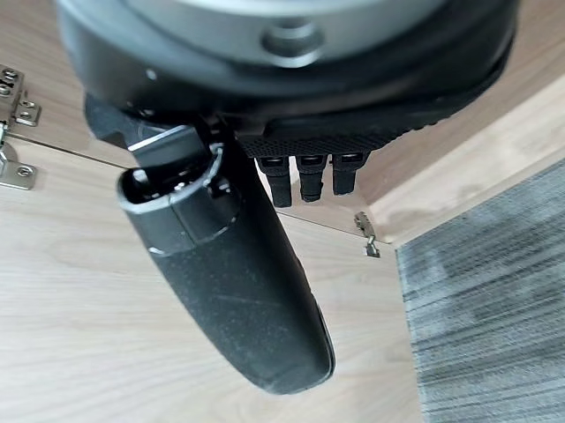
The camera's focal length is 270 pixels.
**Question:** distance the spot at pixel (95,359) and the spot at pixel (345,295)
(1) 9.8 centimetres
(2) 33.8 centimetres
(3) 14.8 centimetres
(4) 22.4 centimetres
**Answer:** 2

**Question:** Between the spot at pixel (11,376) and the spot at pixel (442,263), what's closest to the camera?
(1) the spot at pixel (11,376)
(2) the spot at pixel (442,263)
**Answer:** 1

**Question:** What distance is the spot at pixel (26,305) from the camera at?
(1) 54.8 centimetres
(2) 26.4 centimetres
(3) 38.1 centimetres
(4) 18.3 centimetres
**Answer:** 4

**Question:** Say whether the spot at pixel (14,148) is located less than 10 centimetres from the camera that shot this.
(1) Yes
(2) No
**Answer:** 2

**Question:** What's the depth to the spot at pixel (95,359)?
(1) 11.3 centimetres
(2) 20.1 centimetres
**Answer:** 2

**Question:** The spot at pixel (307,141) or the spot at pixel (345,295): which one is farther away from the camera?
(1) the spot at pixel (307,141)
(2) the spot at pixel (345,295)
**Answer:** 2

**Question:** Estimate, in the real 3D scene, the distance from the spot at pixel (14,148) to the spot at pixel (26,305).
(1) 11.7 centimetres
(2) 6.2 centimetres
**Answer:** 1

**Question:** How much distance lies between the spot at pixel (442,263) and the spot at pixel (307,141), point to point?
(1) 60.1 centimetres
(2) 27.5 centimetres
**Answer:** 1

